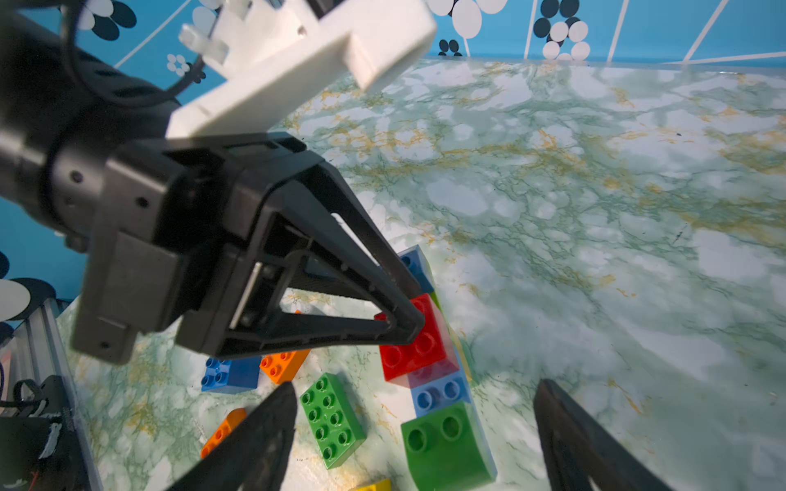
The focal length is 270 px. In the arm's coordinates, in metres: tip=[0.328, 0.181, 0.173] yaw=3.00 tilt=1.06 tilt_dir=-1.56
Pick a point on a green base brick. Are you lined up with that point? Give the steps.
Green base brick: pixel (337, 430)
Spot straight below the gripper: (430, 405)
Offset right in the image ≈ -0.102 m
Offset up in the image ≈ -0.009 m
Image right, in the arm's axes = (cos(yaw), sin(yaw)) = (cos(3.00), sin(3.00)) = (-0.990, 0.141)
Image up, in the arm's axes = (-sin(yaw), cos(yaw)) = (-0.141, -0.990)
Move = offset right × image right + offset up × image up = -0.102 × (-0.990, 0.141) + (-0.009) × (-0.141, -0.990) = (0.102, -0.005) m
Target = tip + move = (0.328, 0.181) + (0.102, -0.005) = (0.430, 0.176) m
Distance to move = √(0.102² + (-0.005)²) = 0.102 m
Lined up (within 0.02 m)? 0.102 ≥ 0.02, so no
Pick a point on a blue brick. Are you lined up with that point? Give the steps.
Blue brick: pixel (230, 375)
Spot straight below the gripper: (430, 405)
Offset right in the image ≈ -0.219 m
Offset up in the image ≈ 0.031 m
Image right, in the arm's axes = (cos(yaw), sin(yaw)) = (cos(3.00), sin(3.00)) = (-0.990, 0.141)
Image up, in the arm's axes = (-sin(yaw), cos(yaw)) = (-0.141, -0.990)
Move = offset right × image right + offset up × image up = -0.219 × (-0.990, 0.141) + 0.031 × (-0.141, -0.990) = (0.212, -0.062) m
Target = tip + move = (0.328, 0.181) + (0.212, -0.062) = (0.540, 0.119) m
Distance to move = √(0.212² + (-0.062)²) = 0.221 m
Lined up (within 0.02 m)? 0.221 ≥ 0.02, so no
